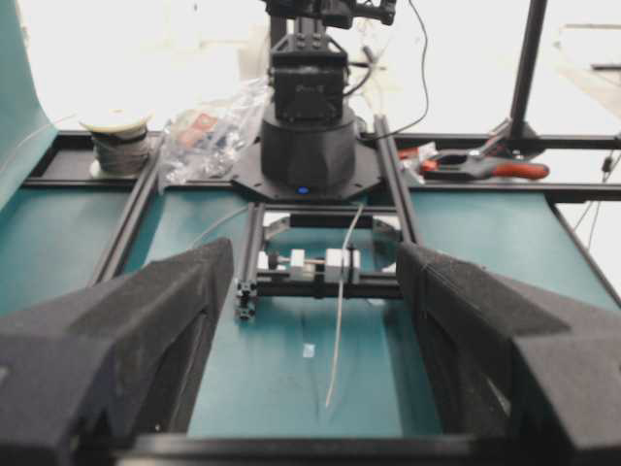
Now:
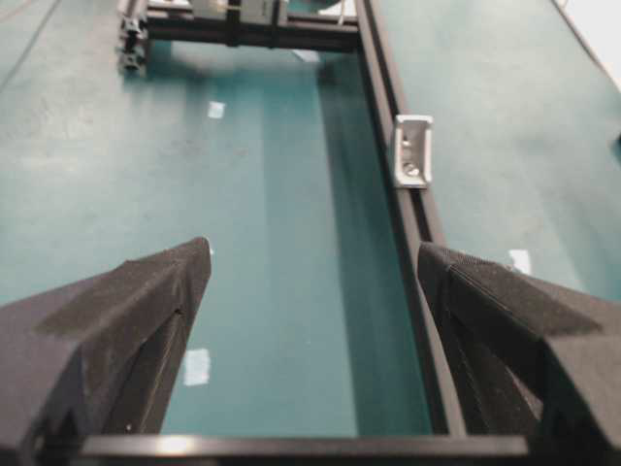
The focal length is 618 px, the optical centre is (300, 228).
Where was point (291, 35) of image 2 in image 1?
[362, 289]
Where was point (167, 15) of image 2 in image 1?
[271, 279]
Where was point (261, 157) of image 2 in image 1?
[343, 389]
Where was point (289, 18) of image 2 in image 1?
[361, 277]
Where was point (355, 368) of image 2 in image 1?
out of view
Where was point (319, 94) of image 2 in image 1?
[386, 333]
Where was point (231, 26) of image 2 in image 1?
[318, 285]
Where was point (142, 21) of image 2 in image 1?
[253, 284]
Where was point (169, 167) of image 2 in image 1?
[275, 399]
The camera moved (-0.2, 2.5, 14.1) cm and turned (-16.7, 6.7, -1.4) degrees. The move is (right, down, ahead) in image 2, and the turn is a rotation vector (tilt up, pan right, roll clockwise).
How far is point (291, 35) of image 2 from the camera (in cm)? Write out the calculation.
In image 1: (362, 289)
Lens distortion: small
With the camera's turn undone = (362, 289) rotated by (16.7, -6.7, 1.4) degrees = (290, 108)
Parallax in y = 108 - 35 = 73 px
Pixels from centre = 108 - 228 = -120 px
Depth = (focal length * move down - pixels from centre * move ahead) / parallax = (618 * 2.5 - (-120) * 14.1) / 73 = (1545 - (-1692)) / 73 = 3237 / 73 = 44.3 cm
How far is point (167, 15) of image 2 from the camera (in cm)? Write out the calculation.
In image 1: (271, 279)
Lens distortion: small
With the camera's turn undone = (271, 279) rotated by (16.7, -6.7, 1.4) degrees = (197, 94)
Parallax in y = 94 - 15 = 79 px
Pixels from centre = 94 - 228 = -134 px
Depth = (focal length * move down - pixels from centre * move ahead) / parallax = (618 * 2.5 - (-134) * 14.1) / 79 = (1545 - (-1889.4)) / 79 = 3434.4 / 79 = 43.5 cm
